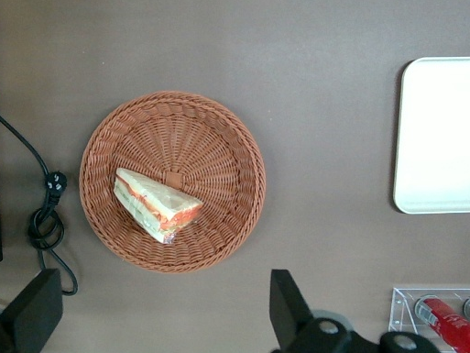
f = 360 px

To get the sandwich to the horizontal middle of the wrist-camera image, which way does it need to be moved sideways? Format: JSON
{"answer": "right"}
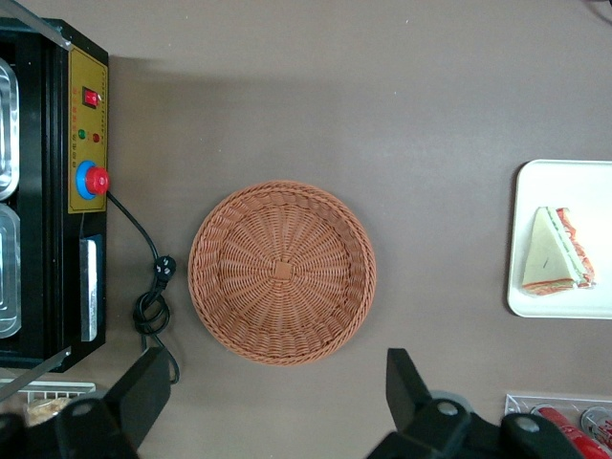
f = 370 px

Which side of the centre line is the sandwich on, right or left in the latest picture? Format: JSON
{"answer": "right"}
